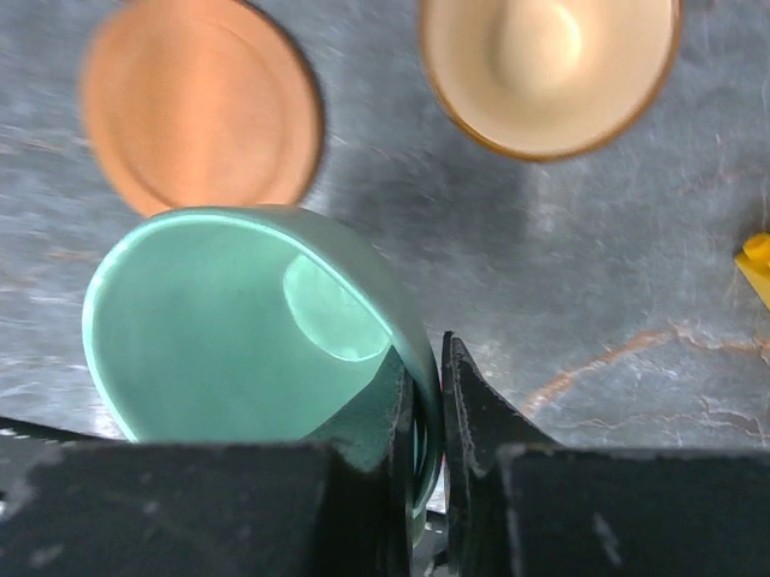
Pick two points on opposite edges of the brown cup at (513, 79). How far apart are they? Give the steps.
True span: about 5.9 cm
Edges: (430, 79), (663, 79)
Span in pixels = 663 - 430 = 233 px
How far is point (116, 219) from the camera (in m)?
0.21
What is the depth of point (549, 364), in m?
0.22
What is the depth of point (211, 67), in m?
0.18
